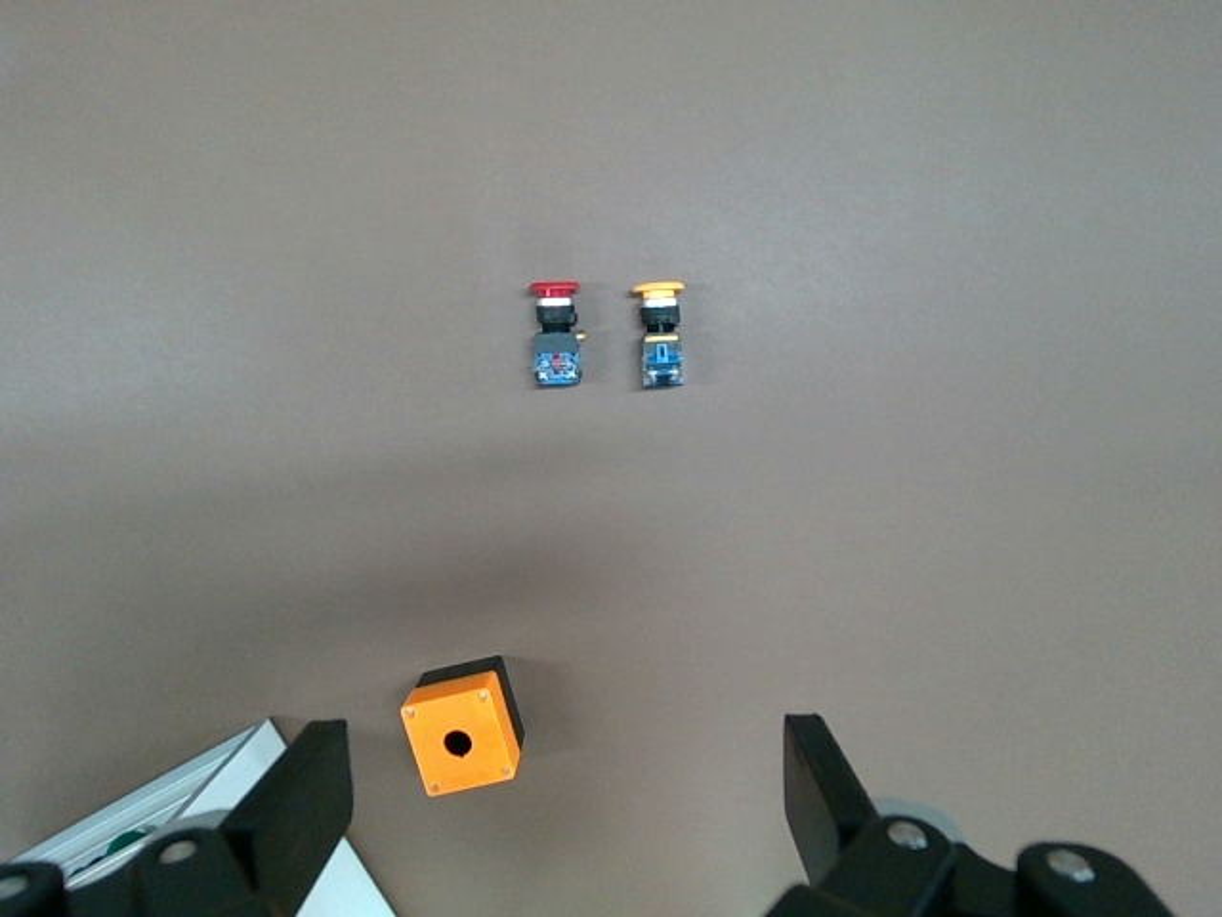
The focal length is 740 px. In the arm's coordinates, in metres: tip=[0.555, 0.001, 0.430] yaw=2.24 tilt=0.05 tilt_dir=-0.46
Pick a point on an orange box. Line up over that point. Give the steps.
Orange box: at (461, 711)
Spot straight below the gripper: (621, 461)
Error right in the picture ≈ -0.124 m
Error up in the picture ≈ -0.185 m
Picture right, in the arm's axes = (cos(yaw), sin(yaw)) = (cos(2.24), sin(2.24)) = (-0.620, 0.784)
Picture up, in the arm's axes = (-sin(yaw), cos(yaw)) = (-0.784, -0.620)
Move = error right × picture right + error up × picture up = -0.124 × (-0.620, 0.784) + (-0.185) × (-0.784, -0.620) = (0.222, 0.017) m
Goal = tip + move = (0.555, 0.001) + (0.222, 0.017) = (0.777, 0.018) m
Length of the move = √(0.222² + 0.017²) = 0.223 m
Lined up already (within 0.02 m)? 0.223 ≥ 0.02, so no
